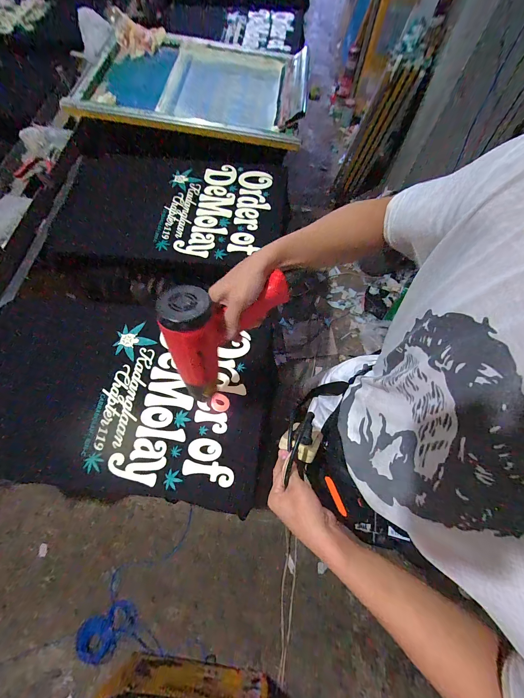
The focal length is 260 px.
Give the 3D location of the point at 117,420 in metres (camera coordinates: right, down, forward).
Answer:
(-0.300, 0.148, 0.549)

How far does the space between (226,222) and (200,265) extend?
0.14 metres

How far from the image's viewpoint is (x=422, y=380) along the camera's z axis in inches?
11.35

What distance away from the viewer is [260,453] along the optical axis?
53.6 cm

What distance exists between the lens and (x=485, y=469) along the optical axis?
20.2cm

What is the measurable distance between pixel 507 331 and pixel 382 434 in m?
0.20

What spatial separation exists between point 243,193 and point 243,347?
487mm

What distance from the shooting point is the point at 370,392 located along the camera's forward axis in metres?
0.40

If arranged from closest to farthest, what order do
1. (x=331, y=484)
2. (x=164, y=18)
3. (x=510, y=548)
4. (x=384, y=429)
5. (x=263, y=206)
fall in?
(x=510, y=548), (x=384, y=429), (x=331, y=484), (x=263, y=206), (x=164, y=18)

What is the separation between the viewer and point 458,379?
0.796 feet

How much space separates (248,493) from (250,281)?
15.62 inches

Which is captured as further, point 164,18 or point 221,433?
point 164,18

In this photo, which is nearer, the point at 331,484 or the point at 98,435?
the point at 331,484

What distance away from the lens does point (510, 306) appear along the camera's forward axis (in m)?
0.20

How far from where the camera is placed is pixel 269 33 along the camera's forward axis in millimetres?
993

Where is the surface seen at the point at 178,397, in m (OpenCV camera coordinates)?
(-0.181, 0.105, 0.568)

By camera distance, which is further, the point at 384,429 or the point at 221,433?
the point at 221,433

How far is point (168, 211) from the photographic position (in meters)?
0.75

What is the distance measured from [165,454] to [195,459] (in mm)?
60

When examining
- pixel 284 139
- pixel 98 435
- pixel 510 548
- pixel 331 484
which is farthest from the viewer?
pixel 284 139

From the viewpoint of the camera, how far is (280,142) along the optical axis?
2.713 feet

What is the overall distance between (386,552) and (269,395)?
324 millimetres

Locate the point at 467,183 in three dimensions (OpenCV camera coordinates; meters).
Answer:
(0.196, -0.158, 0.251)
